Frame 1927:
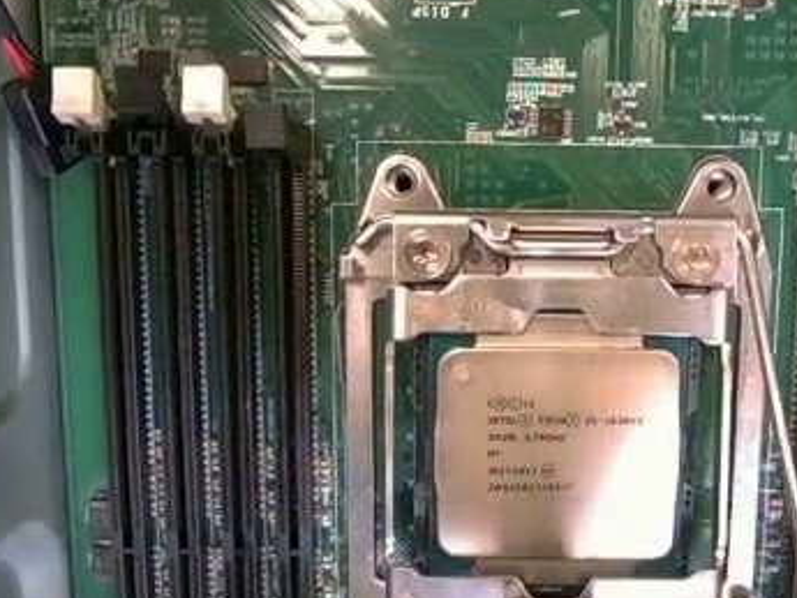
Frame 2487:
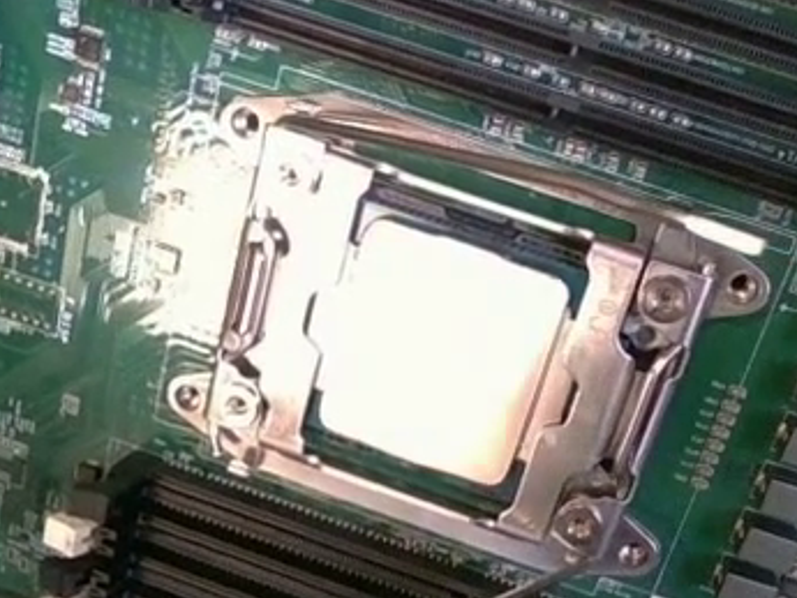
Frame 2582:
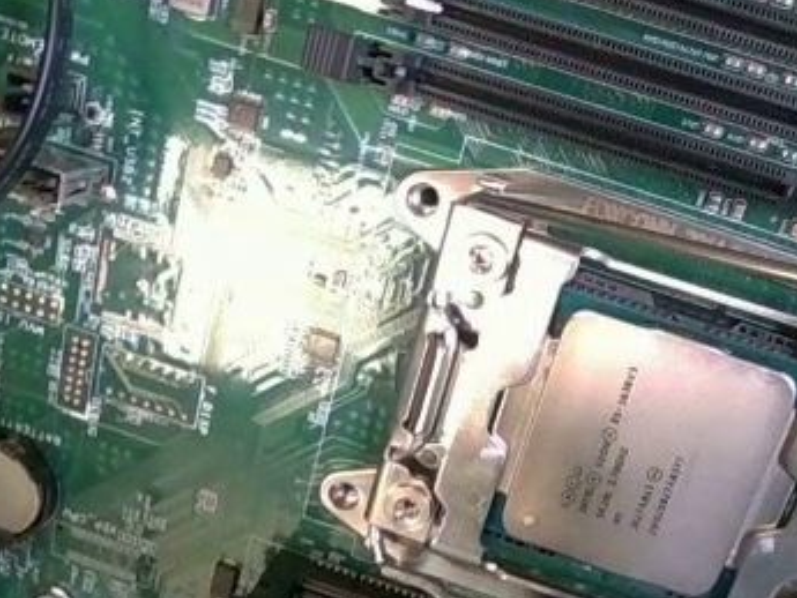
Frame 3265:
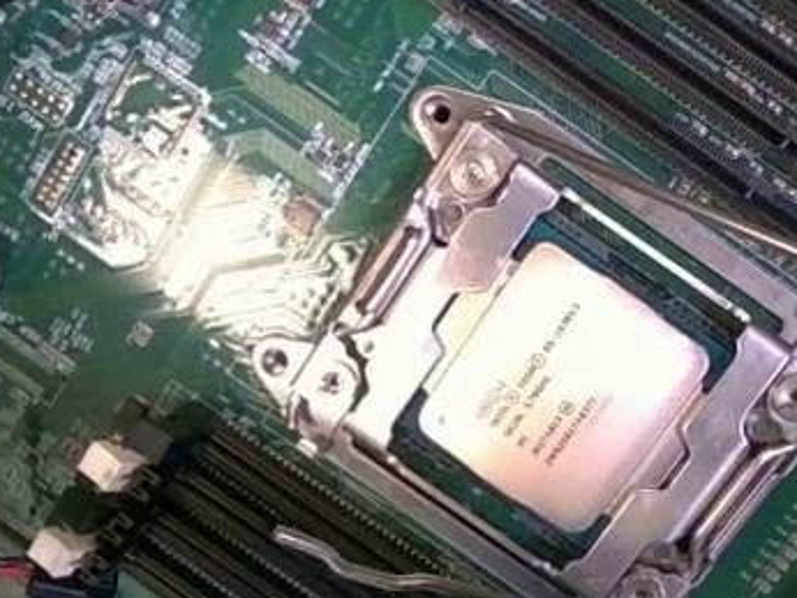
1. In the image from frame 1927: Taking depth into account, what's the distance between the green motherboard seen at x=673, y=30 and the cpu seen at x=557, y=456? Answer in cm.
7.6
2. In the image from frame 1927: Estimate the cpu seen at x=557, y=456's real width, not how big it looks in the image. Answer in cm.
4.3
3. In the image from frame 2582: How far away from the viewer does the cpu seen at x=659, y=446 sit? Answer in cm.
14.6
